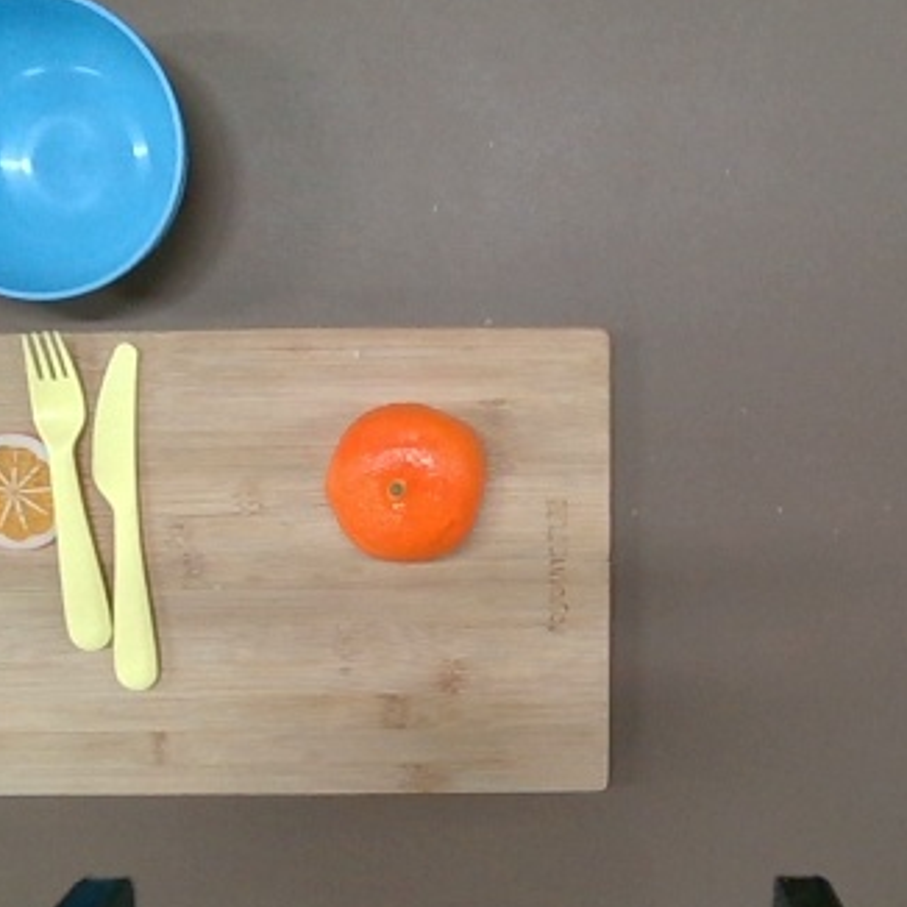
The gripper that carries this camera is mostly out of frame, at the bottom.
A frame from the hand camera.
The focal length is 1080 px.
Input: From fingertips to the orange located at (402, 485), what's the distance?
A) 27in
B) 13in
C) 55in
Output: B
